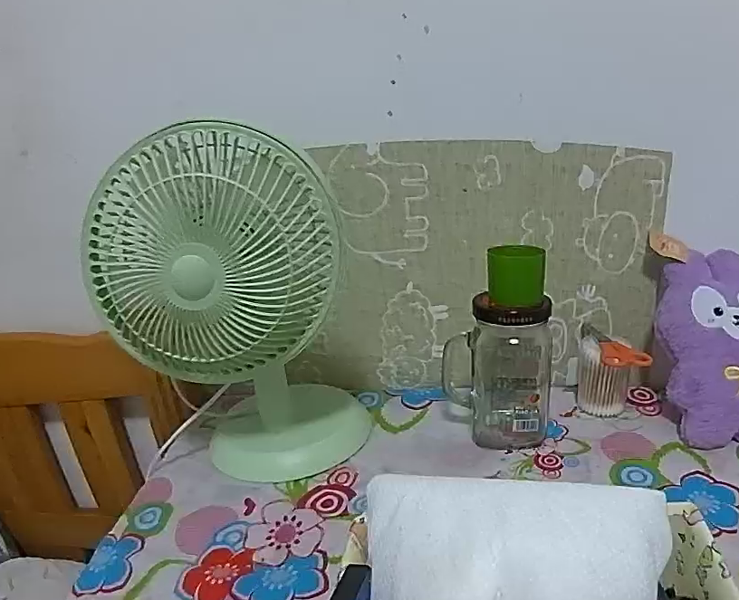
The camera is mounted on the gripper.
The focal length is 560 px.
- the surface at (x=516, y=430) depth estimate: 49.7 centimetres
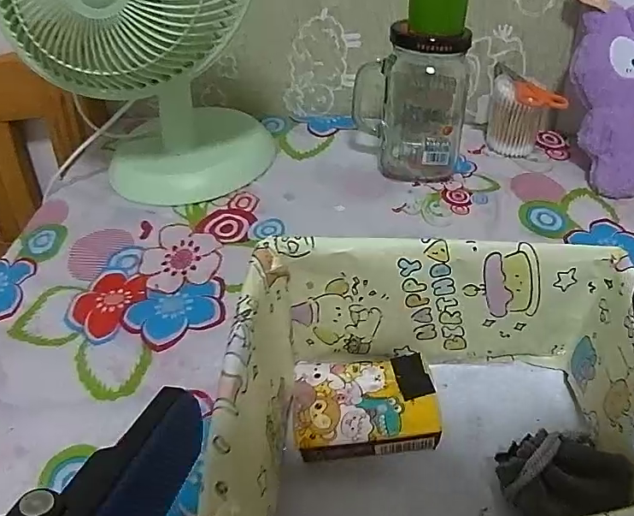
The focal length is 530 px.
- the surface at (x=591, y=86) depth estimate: 45.9 centimetres
